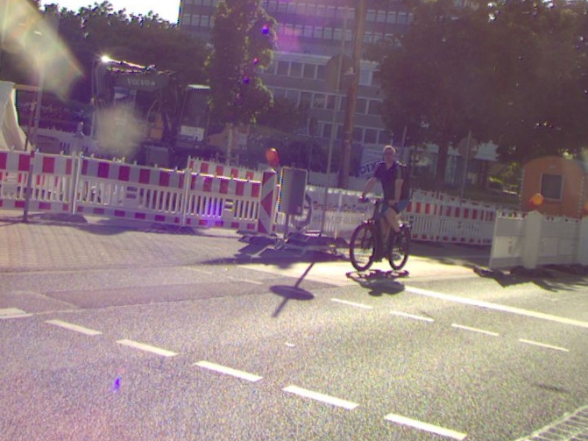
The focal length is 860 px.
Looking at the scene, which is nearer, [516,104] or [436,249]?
[436,249]

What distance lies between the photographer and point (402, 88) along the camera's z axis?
3086cm

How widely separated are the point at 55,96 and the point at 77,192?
37841 mm

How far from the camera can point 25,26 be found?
8997mm

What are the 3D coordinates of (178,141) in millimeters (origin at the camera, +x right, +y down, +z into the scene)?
(-3471, -2275, 25523)

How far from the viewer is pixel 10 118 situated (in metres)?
19.4

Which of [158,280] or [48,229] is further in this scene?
[48,229]

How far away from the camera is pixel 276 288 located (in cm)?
1003

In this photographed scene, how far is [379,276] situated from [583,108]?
28.7 m

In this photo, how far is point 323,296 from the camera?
10.0m

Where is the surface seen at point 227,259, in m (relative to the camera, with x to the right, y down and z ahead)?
(-0.93, 0.52, 11.99)

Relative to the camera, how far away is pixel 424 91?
3113cm

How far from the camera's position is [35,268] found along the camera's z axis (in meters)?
9.00

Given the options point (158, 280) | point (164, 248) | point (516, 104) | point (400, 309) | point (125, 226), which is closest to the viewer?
point (158, 280)

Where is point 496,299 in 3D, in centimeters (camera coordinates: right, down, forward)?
(274, 102, 1227)

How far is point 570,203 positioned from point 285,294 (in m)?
22.6

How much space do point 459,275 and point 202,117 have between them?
12.8 metres

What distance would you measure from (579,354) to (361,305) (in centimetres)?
228

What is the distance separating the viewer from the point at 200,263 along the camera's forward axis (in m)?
11.4

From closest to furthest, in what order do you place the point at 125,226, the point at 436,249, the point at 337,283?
the point at 337,283 → the point at 125,226 → the point at 436,249

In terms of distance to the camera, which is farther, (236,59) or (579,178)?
(579,178)

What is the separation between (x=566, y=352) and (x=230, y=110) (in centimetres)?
1516

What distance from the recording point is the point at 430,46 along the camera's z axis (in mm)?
30720
